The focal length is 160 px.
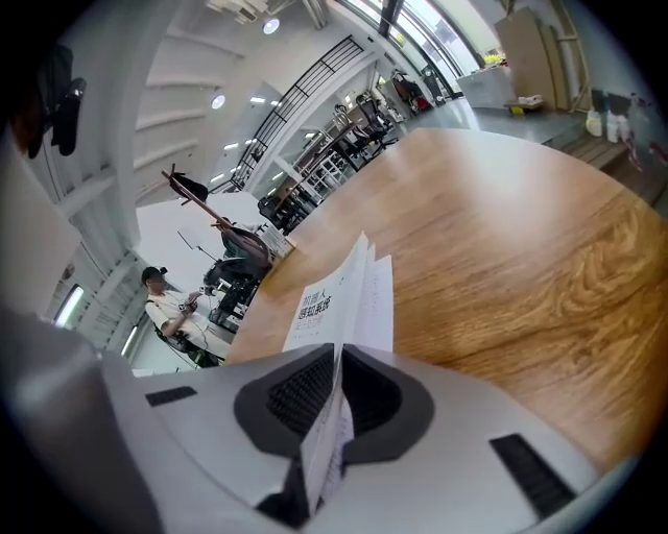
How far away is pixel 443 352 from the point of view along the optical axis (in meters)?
0.100

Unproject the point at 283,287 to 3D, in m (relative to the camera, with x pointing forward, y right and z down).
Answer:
(0.452, -0.164, 0.058)

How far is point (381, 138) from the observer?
2.338m

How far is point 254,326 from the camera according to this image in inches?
17.55

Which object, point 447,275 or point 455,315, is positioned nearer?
point 455,315

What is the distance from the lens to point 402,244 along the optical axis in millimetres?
204

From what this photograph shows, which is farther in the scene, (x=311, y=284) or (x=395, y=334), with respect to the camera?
(x=311, y=284)

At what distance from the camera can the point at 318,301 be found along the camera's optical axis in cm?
25.5

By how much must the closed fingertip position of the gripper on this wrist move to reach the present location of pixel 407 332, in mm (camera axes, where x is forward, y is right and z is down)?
(25, 70, 6)

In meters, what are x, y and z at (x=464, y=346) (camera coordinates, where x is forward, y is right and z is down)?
(0.090, 0.093, 0.058)

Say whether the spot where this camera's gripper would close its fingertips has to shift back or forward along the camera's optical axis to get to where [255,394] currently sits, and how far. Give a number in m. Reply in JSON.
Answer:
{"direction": "back", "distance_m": 0.062}

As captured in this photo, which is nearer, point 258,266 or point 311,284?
point 311,284

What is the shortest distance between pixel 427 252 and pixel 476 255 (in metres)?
0.054

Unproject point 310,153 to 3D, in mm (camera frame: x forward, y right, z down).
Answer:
(4848, -1000, -4064)

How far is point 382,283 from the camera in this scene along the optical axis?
7.44 inches

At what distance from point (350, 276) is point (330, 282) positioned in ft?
0.157

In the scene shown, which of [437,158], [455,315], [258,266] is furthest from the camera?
[258,266]

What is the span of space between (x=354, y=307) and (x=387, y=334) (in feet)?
0.196

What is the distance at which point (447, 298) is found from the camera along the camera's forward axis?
12.2 centimetres

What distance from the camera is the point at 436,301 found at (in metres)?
0.127

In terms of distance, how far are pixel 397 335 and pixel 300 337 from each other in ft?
0.512

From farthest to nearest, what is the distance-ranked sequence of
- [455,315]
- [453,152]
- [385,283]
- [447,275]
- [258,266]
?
[258,266] > [453,152] > [385,283] > [447,275] > [455,315]

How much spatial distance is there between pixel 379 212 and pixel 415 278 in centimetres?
19.3

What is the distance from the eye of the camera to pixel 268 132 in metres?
4.328

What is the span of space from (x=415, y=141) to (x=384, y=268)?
53.6 cm

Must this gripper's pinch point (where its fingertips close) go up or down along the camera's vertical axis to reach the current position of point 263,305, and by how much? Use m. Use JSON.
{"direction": "down", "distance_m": 0.076}

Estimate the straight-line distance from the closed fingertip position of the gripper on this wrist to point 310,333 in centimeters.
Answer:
12.7
